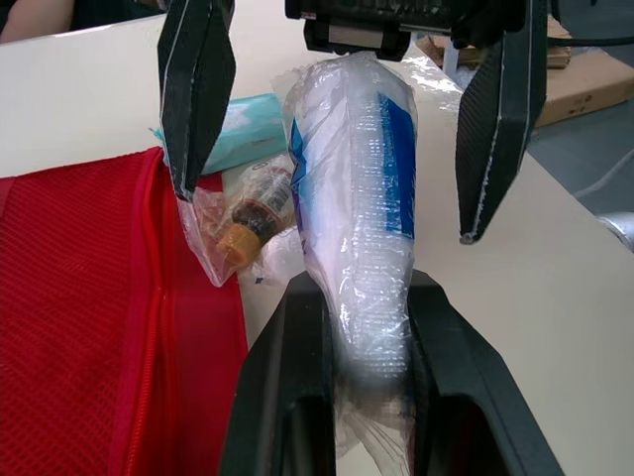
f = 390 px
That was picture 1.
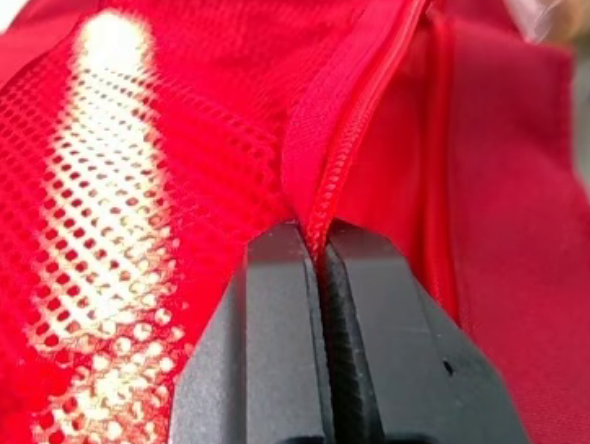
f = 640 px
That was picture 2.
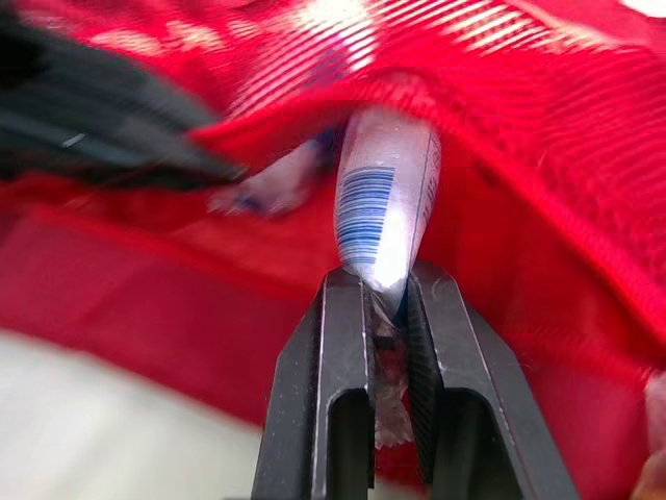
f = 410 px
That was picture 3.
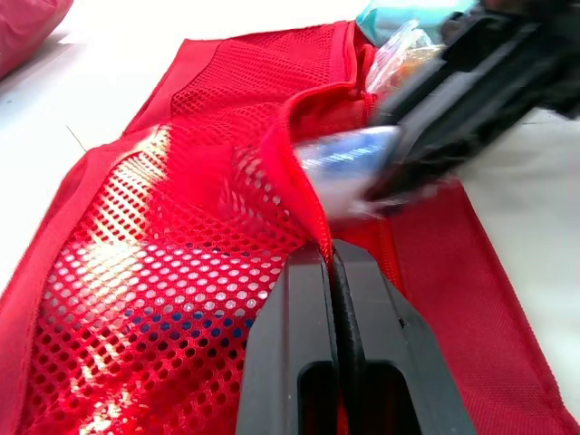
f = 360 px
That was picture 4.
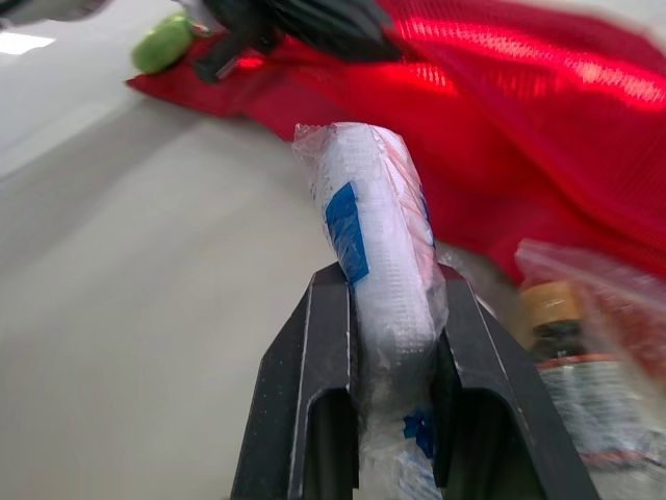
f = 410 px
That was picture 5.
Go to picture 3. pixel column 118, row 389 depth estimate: 11.6 cm
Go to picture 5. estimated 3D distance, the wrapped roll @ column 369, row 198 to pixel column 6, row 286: 24.6 cm
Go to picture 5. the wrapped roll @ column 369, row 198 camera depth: 8.0 cm
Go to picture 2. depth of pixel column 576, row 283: 14.1 cm
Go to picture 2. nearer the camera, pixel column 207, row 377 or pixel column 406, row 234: pixel column 207, row 377
